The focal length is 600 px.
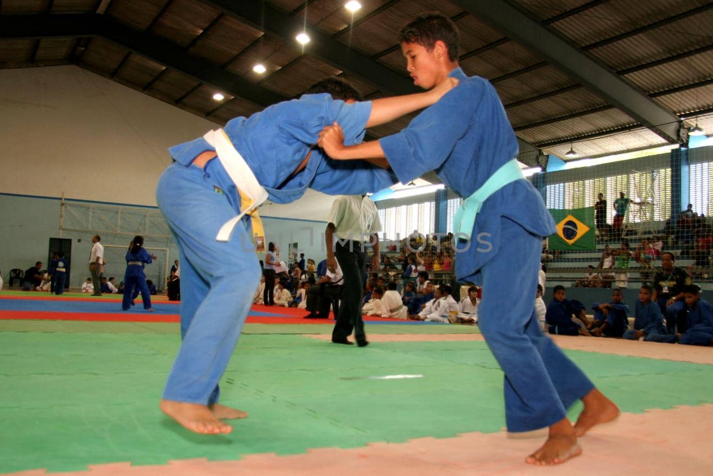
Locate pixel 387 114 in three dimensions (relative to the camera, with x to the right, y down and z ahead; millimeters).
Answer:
(114, -453, 2207)

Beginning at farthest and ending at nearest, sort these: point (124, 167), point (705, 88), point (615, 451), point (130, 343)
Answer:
point (124, 167), point (705, 88), point (130, 343), point (615, 451)

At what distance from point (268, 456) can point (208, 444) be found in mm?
254

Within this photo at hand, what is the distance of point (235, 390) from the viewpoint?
3.14 m

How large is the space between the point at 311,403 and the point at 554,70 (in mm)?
14430

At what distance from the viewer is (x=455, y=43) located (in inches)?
94.5

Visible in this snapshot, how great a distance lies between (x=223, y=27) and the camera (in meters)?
17.5

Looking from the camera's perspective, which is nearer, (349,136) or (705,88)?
(349,136)

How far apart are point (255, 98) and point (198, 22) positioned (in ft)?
10.6

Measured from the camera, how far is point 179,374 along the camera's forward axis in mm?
1903

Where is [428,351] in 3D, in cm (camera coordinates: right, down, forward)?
(65, 103, 540)

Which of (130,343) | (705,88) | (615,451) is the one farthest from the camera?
(705,88)

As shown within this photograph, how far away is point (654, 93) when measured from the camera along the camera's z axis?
50.4 ft

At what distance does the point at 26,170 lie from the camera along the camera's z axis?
22.3m

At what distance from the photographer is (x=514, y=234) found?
83.3 inches

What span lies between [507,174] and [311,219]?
2548cm

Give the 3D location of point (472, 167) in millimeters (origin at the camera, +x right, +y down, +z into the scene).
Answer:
(430, -262, 2220)

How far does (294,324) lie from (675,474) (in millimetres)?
6955

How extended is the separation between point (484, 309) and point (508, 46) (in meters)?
13.9

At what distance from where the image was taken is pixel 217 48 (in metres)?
18.9

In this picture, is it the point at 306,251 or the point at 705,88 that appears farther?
the point at 306,251

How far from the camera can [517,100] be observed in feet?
56.6

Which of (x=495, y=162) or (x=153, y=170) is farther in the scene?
(x=153, y=170)
